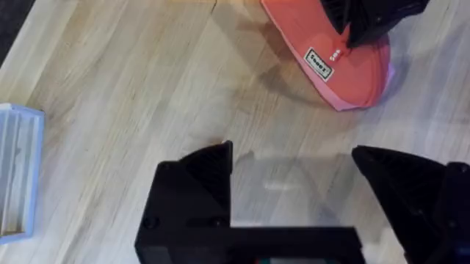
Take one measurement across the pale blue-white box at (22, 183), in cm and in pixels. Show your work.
Physical span ≈ 18.2 cm
Edge pixels: (22, 105), (22, 238)
Span in pixels = 238 − 105 = 133 px
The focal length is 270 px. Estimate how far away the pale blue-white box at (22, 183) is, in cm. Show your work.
Distance = focal length × physical span / span in pixels = 270 × 18.2 / 133 = 36.9 cm
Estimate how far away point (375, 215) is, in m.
0.28
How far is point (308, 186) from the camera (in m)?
0.31
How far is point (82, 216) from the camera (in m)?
0.36
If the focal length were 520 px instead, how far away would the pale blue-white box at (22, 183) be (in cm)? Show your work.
Distance = focal length × physical span / span in pixels = 520 × 18.2 / 133 = 71.2 cm
